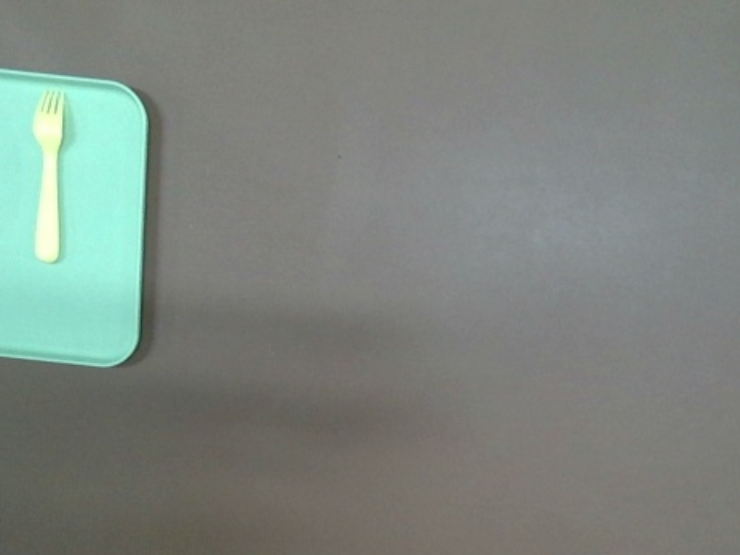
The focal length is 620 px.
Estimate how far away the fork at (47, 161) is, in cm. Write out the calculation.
True size ≈ 15.7 cm
Edges: (44, 261), (50, 90)
Apparent size = sqrt((50 - 44)^2 + (261 - 90)^2) = 171 px
Depth = focal length * true size / apparent size = 620 * 15.7 / 171 = 56.9 cm
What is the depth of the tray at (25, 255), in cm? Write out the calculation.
True size ≈ 26.7 cm
Edges: (22, 358), (32, 73)
Apparent size = sqrt((32 - 22)^2 + (358 - 73)^2) = 285 px
Depth = focal length * true size / apparent size = 620 * 26.7 / 285 = 58.1 cm
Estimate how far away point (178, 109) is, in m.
0.570
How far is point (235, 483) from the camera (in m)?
0.622
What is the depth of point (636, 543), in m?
0.626
